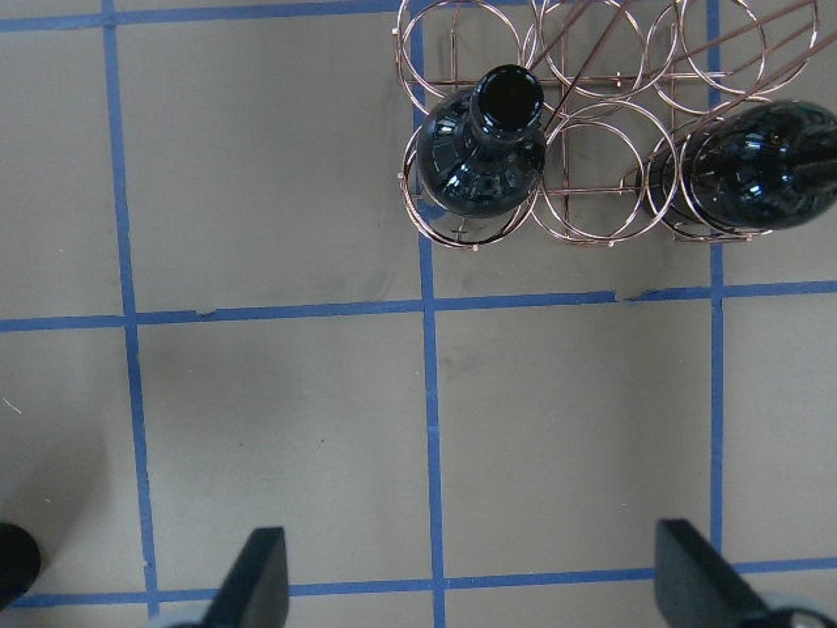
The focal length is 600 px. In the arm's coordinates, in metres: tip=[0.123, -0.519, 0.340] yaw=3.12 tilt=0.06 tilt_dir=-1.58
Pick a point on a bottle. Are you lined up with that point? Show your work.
Bottle: pixel (489, 123)
Spot straight below the gripper: (438, 372)
Offset right in the picture ≈ 0.015 m
Offset up in the picture ≈ 0.130 m
Picture right, in the arm's axes = (cos(yaw), sin(yaw)) = (cos(3.12), sin(3.12)) = (-1.000, 0.022)
Picture up, in the arm's axes = (-sin(yaw), cos(yaw)) = (-0.022, -1.000)
Move = offset right · picture right + offset up · picture up = 0.015 · (-1.000, 0.022) + 0.130 · (-0.022, -1.000) = (-0.018, -0.130) m
Target = tip + move = (0.123, -0.519) + (-0.018, -0.130) = (0.105, -0.649) m
Length of the move = √((-0.018)² + (-0.130)²) = 0.131 m
Lined up (within 0.02 m)? 0.131 ≥ 0.02, so no
